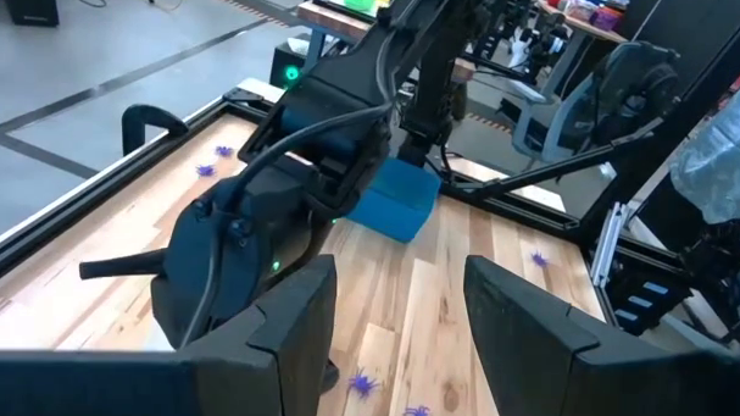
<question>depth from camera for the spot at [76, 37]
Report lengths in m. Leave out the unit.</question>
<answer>2.599</answer>
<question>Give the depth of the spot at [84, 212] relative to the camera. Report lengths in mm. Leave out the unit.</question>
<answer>469</answer>
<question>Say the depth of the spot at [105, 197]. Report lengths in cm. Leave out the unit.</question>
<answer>49.6</answer>
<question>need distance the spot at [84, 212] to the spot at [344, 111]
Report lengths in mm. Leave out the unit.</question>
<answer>395</answer>
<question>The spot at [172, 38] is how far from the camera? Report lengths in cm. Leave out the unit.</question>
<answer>301.7</answer>
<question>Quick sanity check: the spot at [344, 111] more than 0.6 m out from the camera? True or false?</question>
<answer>False</answer>
